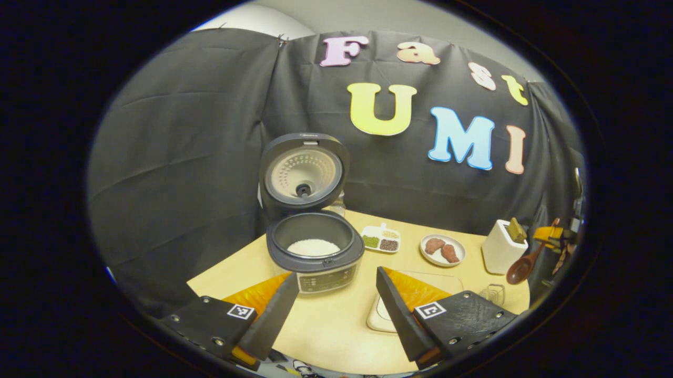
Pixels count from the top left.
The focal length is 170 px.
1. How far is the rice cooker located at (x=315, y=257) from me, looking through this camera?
34.0 centimeters
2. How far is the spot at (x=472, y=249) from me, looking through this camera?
55.3 centimeters
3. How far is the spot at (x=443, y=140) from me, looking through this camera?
67.4 centimeters
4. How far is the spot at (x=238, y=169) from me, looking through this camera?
84.6 centimeters
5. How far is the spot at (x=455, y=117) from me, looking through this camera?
61.1 centimeters
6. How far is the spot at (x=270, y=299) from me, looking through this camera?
8.5 centimeters
